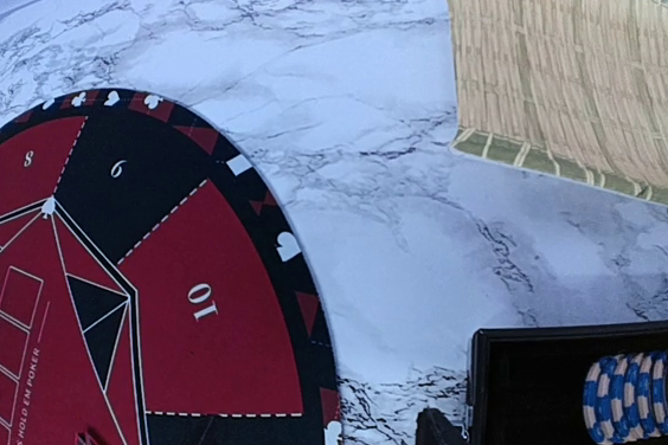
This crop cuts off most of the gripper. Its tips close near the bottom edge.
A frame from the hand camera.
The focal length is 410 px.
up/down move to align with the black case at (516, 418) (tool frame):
down: 1.6 inches
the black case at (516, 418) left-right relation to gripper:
right
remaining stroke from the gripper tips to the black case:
1.1 inches
